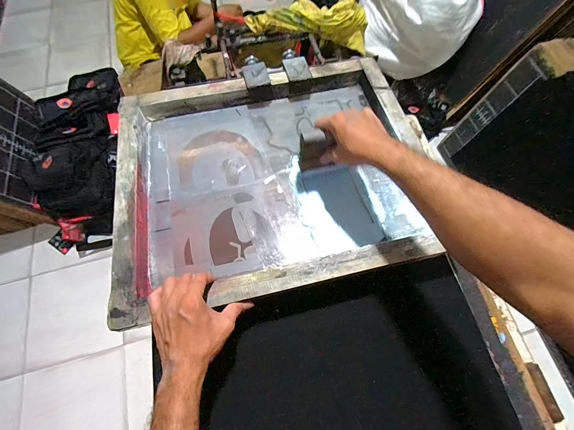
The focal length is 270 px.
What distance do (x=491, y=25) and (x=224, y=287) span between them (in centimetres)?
148.2

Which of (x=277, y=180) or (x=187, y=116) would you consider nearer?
(x=277, y=180)

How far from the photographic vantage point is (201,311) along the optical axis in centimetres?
34.3

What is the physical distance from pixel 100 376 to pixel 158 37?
1.52 m

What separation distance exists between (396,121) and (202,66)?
715 mm

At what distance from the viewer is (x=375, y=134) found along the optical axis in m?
0.37

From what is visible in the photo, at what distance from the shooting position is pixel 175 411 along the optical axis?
0.28 metres

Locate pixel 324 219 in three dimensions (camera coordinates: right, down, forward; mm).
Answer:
(69, 8, 499)

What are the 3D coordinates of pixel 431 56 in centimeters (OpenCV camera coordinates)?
(59.3, -65.2, 110.7)

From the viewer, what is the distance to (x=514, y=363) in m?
0.45

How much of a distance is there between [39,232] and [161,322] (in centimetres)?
127.7

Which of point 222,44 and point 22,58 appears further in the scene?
point 22,58

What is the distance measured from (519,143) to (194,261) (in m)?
1.30

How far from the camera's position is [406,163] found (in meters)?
0.34

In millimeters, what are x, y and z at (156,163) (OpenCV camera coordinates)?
(-263, -105, 544)

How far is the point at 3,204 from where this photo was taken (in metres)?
1.05

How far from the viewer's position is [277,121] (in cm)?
59.6

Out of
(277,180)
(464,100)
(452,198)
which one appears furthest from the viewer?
(464,100)

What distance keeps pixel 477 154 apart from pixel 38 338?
81.70 inches

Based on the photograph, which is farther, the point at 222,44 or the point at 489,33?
the point at 489,33

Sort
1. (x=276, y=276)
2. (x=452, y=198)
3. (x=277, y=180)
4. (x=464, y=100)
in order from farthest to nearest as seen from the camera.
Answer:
(x=464, y=100) → (x=277, y=180) → (x=276, y=276) → (x=452, y=198)

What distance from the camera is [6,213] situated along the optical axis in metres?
1.11

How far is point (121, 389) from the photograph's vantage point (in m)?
1.06
